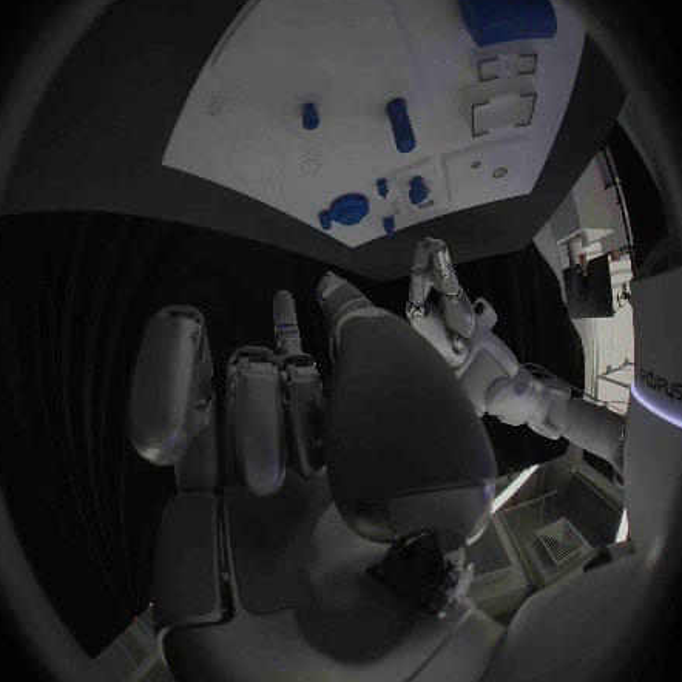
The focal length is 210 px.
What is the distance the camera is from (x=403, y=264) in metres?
0.651

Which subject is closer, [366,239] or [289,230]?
[289,230]

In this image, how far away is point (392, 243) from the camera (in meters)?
0.476

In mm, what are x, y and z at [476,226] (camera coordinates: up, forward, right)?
(213, 399, 318)

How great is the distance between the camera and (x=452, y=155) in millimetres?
194

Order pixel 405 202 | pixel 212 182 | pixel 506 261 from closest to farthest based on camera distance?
pixel 212 182
pixel 405 202
pixel 506 261

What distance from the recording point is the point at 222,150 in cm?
14.8

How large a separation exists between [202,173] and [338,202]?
18.3cm

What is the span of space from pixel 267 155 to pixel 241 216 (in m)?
0.125

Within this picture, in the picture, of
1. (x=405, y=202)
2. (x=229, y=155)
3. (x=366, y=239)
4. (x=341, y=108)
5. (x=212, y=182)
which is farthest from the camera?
(x=366, y=239)

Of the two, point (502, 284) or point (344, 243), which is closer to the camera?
point (344, 243)

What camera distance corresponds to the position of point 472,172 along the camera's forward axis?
216 mm

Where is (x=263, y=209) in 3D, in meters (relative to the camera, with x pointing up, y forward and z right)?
(0.157, 0.269, -0.114)

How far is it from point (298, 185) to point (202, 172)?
0.118 meters

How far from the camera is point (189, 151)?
133 mm

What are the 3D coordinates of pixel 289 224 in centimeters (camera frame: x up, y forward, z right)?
(16.2, 32.9, -8.8)

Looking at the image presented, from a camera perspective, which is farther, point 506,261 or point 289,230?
point 506,261

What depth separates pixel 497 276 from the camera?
3.744 ft

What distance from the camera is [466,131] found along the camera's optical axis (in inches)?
6.30

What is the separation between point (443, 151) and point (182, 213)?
349mm

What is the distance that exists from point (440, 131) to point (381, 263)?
0.453 m

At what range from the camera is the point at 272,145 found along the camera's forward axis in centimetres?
16.3

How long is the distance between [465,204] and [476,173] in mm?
97
